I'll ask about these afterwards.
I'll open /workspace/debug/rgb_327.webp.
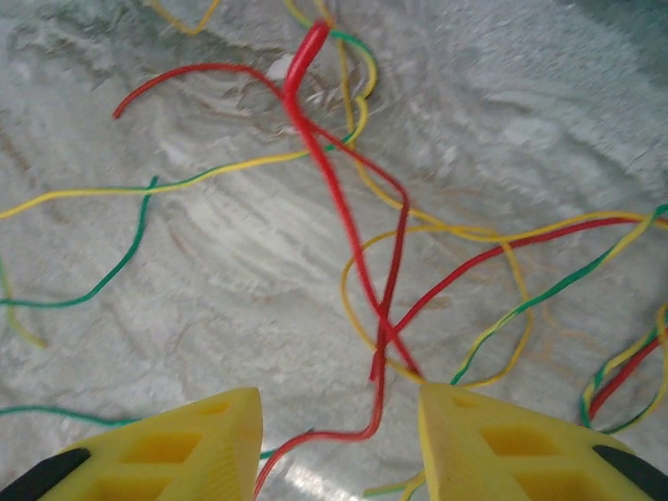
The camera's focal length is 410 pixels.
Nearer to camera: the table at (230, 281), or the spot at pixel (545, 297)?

The spot at pixel (545, 297)

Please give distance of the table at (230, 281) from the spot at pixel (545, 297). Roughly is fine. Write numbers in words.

Fifteen centimetres

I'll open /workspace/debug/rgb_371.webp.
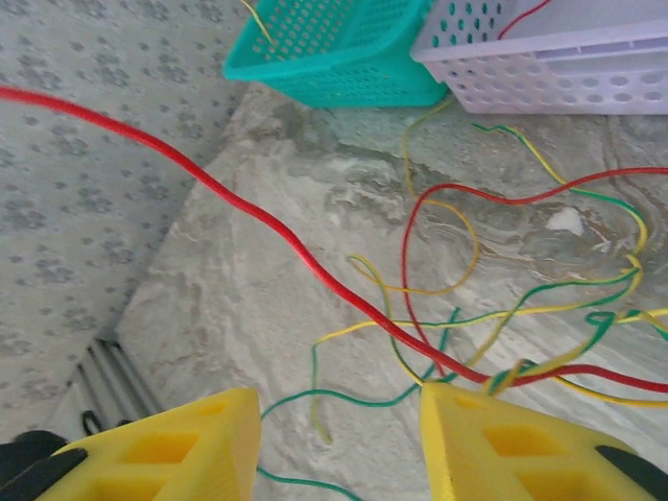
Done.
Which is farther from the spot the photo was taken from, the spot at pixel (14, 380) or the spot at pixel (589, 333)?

The spot at pixel (14, 380)

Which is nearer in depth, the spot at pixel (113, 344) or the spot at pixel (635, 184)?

The spot at pixel (635, 184)

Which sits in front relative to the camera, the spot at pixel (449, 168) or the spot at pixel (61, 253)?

The spot at pixel (449, 168)

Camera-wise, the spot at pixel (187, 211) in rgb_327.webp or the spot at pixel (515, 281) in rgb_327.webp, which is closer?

The spot at pixel (515, 281) in rgb_327.webp

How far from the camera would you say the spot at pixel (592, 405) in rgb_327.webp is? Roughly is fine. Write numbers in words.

Sixteen centimetres

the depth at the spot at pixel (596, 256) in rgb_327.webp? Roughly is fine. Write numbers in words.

Seventeen centimetres

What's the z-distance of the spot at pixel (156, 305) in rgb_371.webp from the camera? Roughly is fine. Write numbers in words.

Fifty-five centimetres

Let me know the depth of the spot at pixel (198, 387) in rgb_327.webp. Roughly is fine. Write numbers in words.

Twenty-one centimetres

